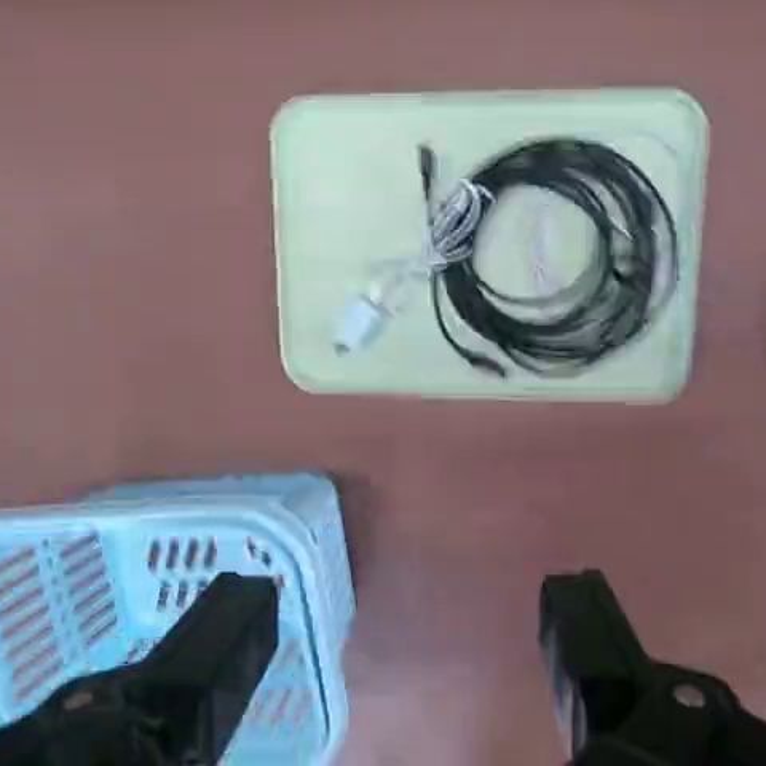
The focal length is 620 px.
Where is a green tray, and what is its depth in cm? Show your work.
Position in the image: (321, 224)
Opposite edges: (275, 245), (699, 245)
Size in pixels = 699 - 275 = 424 px
Physical size: about 38.5 cm
Distance from the camera = focal length * physical size / size in pixels = 620 * 38.5 / 424 = 56.3 cm
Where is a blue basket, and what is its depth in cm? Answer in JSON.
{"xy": [130, 591], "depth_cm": 67.0}
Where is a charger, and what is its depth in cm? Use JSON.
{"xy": [364, 319], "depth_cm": 58.5}
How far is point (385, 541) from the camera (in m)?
0.632
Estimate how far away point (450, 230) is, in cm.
55.6
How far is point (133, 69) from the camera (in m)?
0.561
